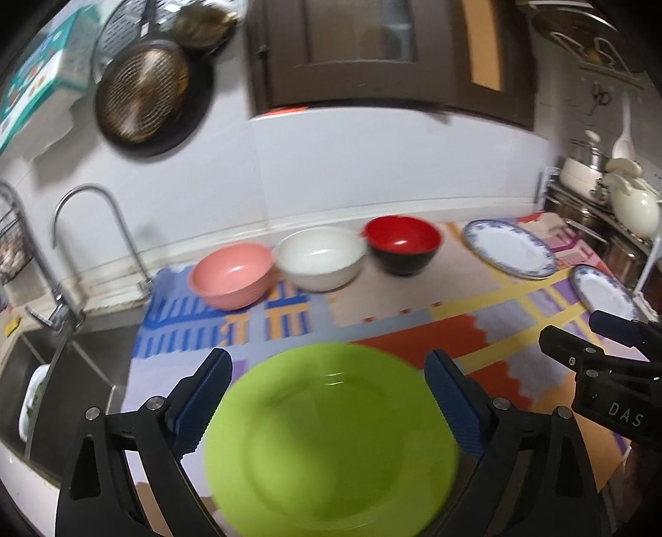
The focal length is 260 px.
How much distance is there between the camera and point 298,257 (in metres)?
0.394

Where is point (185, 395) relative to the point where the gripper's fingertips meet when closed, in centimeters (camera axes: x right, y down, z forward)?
(-4.9, 0.5, -5.9)

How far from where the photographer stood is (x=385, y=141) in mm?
391

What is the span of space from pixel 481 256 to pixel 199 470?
1.664ft

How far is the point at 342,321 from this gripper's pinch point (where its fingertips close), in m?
0.186

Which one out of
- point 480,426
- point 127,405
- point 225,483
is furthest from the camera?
point 127,405

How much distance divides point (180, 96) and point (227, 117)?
89 millimetres

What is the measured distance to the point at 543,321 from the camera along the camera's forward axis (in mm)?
268

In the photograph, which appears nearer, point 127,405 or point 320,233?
point 127,405

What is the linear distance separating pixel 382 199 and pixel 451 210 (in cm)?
16.1

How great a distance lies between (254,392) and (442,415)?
17.3 centimetres

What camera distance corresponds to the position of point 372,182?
0.435 metres

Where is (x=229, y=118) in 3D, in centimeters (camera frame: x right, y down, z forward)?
(-15.4, -25.3, 31.6)

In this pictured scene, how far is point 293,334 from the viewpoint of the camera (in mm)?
302

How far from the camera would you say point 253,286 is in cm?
30.6

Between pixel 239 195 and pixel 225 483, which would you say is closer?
pixel 225 483

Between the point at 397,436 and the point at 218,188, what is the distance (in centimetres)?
42.8

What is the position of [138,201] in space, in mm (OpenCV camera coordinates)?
(-342, -143, 349)

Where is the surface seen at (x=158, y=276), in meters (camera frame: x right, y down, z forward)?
(-0.292, -0.006, 0.368)

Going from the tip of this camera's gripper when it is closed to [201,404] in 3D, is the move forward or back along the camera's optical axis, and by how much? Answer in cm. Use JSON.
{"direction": "back", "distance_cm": 5.5}

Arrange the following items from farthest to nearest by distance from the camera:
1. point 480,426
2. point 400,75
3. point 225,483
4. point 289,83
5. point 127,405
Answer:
point 289,83 > point 400,75 > point 127,405 > point 225,483 > point 480,426

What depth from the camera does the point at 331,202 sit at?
443 mm

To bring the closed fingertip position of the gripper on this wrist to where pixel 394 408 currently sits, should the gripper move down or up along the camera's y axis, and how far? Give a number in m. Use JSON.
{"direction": "down", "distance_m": 0.081}

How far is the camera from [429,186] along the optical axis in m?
0.459

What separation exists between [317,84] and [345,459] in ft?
1.690

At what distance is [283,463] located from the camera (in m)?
0.176

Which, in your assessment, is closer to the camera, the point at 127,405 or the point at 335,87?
the point at 127,405
